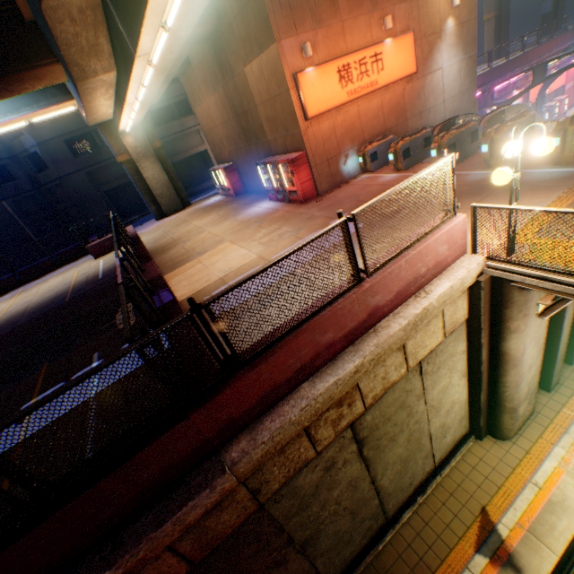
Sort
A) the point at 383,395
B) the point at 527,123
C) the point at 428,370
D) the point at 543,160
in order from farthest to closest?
1. the point at 527,123
2. the point at 543,160
3. the point at 428,370
4. the point at 383,395

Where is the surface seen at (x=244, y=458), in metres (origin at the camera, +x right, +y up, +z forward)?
(-0.59, -2.39, 3.99)

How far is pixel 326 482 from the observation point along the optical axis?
18.5 feet

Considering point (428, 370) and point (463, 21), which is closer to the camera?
point (428, 370)

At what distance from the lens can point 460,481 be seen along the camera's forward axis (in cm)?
805

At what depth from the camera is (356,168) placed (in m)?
13.8

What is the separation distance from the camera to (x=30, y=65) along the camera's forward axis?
9883mm

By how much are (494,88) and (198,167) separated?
30.4 m

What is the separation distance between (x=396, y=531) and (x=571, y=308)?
24.8ft

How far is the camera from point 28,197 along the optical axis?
91.0 feet

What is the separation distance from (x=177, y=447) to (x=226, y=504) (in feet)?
4.43

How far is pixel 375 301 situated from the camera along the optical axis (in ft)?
16.4

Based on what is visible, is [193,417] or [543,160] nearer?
[193,417]

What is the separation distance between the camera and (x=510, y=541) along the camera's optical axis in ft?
22.4

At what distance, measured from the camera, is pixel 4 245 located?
26.5 meters

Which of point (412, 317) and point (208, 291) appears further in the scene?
point (208, 291)

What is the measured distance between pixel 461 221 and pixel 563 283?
1938 millimetres

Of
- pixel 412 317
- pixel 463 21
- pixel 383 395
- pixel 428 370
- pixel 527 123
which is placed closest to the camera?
pixel 412 317

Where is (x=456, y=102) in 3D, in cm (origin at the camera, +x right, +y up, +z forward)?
(939, 1023, 1594)

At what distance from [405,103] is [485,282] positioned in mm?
12368

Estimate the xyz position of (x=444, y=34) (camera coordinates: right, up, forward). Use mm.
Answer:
(7747, 12426, 14125)

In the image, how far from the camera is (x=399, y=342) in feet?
16.7

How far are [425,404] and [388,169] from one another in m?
10.5
